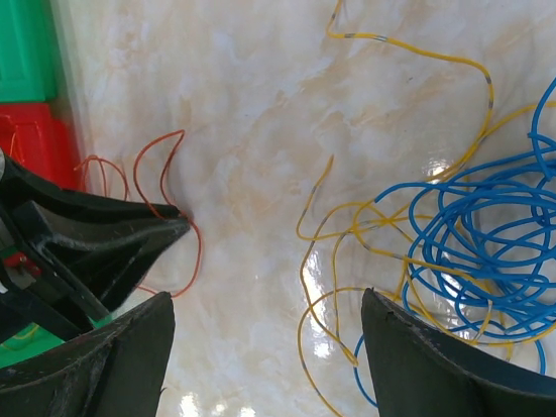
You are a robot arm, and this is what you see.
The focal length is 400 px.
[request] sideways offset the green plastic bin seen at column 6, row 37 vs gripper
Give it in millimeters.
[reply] 203mm to the left
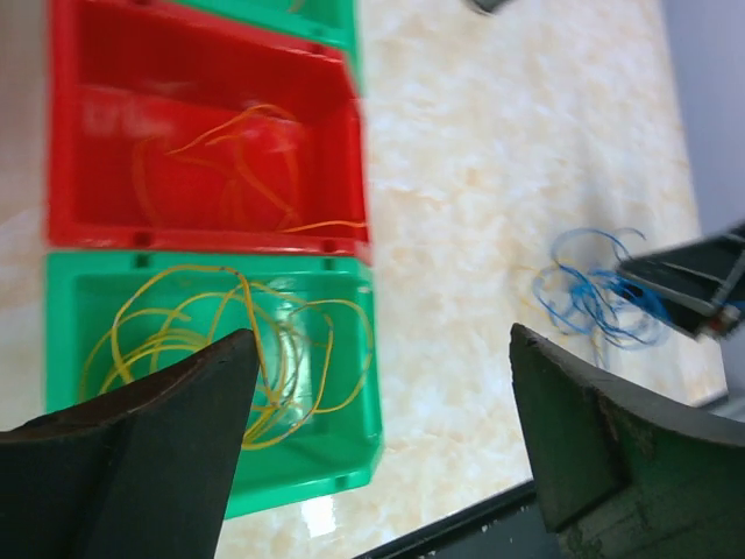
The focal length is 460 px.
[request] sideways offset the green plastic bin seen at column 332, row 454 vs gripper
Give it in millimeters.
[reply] 27mm to the left
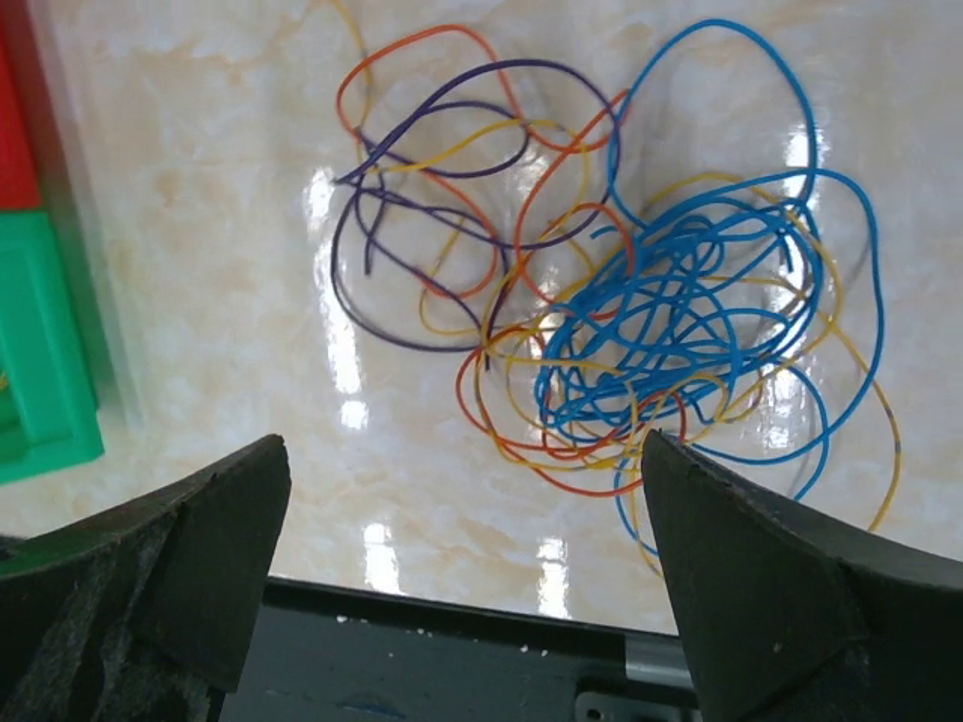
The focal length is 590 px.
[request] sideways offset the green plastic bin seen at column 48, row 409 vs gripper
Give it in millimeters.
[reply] 196mm to the left
